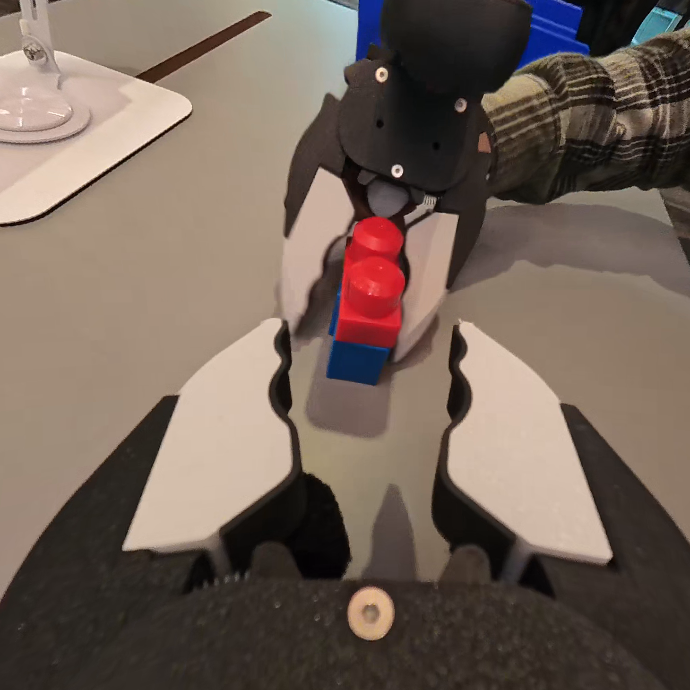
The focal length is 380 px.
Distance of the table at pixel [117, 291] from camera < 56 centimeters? yes
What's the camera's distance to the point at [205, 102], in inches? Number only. 15.6
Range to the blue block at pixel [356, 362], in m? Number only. 0.213
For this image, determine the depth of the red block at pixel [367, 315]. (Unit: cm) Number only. 18.4
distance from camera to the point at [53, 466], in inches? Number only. 7.2
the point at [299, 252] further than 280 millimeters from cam no
